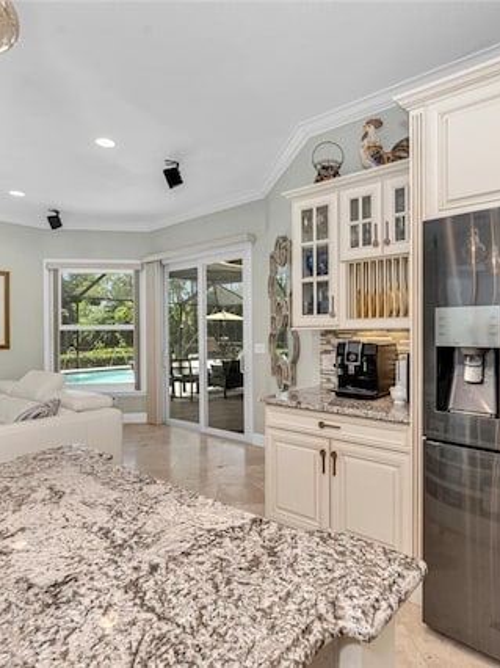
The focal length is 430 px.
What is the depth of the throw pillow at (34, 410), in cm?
338.1
